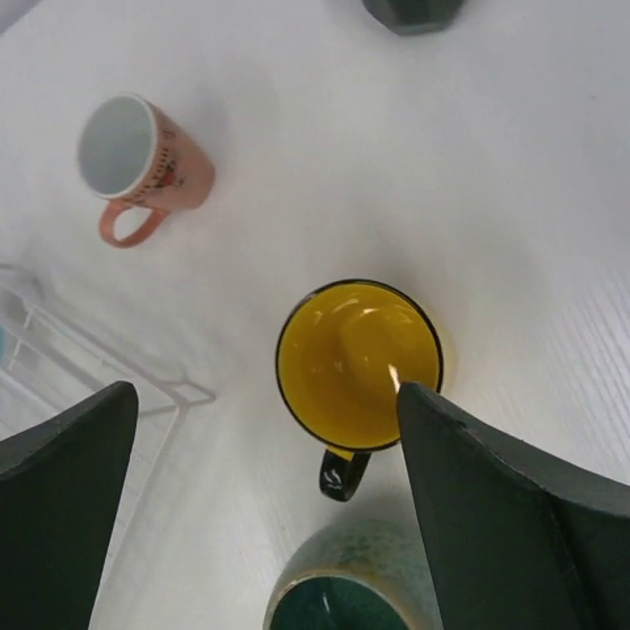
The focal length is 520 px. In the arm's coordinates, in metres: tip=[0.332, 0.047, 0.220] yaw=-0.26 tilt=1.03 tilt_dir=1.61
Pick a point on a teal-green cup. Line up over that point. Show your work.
Teal-green cup: at (361, 574)
Spot straight below the gripper: (406, 377)
Error right in the image ≈ -0.008 m
Error up in the image ≈ -0.098 m
Image right, in the arm's axes = (cos(yaw), sin(yaw)) = (cos(-0.26), sin(-0.26)) = (0.966, -0.257)
Image up, in the arm's axes = (-sin(yaw), cos(yaw)) = (0.257, 0.966)
Move = error right × image right + error up × image up = -0.008 × (0.966, -0.257) + (-0.098) × (0.257, 0.966) = (-0.033, -0.093) m
New position = tip + move = (0.332, 0.047) + (-0.033, -0.093) = (0.299, -0.046) m
Distance to move = √((-0.033)² + (-0.093)²) = 0.099 m
Lined up before moving (within 0.02 m)? 0.099 ≥ 0.02, so no
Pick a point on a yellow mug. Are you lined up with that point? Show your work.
Yellow mug: at (355, 340)
Spot straight below the gripper: (406, 377)
Error right in the image ≈ -0.031 m
Error up in the image ≈ 0.025 m
Image right, in the arm's axes = (cos(yaw), sin(yaw)) = (cos(-0.26), sin(-0.26)) = (0.966, -0.257)
Image up, in the arm's axes = (-sin(yaw), cos(yaw)) = (0.257, 0.966)
Move = error right × image right + error up × image up = -0.031 × (0.966, -0.257) + 0.025 × (0.257, 0.966) = (-0.024, 0.032) m
New position = tip + move = (0.332, 0.047) + (-0.024, 0.032) = (0.308, 0.079) m
Distance to move = √((-0.024)² + 0.032²) = 0.040 m
Lined up (within 0.02 m)? 0.040 ≥ 0.02, so no
